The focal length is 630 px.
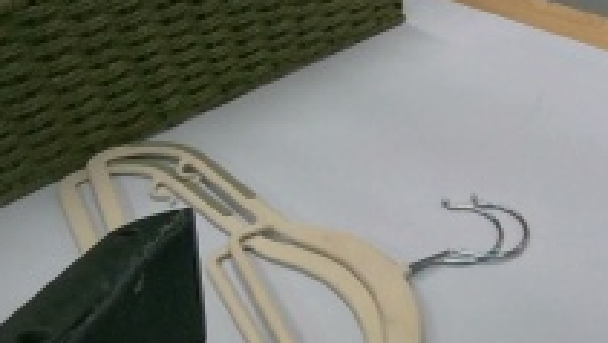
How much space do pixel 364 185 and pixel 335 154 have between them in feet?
0.137

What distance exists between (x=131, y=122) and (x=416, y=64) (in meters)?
0.219

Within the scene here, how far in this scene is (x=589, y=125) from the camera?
40.0cm

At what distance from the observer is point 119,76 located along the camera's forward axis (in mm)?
441

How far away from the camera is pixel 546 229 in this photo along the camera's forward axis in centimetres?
32.9

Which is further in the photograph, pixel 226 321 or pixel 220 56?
pixel 220 56

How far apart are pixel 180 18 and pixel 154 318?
0.389 meters

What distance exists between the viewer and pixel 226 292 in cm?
33.4

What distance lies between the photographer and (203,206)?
0.395 meters

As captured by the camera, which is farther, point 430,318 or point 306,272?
point 306,272

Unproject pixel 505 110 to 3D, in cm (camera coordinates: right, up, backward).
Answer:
(14.3, 4.3, -42.9)

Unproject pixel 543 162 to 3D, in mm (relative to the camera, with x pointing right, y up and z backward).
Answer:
(150, 6, -377)

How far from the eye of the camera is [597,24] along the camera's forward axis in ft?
1.825

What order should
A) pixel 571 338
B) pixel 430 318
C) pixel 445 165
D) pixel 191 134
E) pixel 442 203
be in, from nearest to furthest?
pixel 571 338 → pixel 430 318 → pixel 442 203 → pixel 445 165 → pixel 191 134

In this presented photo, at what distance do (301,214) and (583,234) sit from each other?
0.533 feet

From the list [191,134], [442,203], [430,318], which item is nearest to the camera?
[430,318]

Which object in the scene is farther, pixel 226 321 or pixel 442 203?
pixel 442 203

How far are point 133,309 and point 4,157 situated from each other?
380 millimetres

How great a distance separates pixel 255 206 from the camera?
1.274ft

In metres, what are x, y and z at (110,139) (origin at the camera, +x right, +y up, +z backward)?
(-0.129, 0.021, -0.455)

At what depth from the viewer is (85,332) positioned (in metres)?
0.068

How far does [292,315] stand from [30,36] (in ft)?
0.757

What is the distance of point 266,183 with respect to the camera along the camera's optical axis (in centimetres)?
40.7
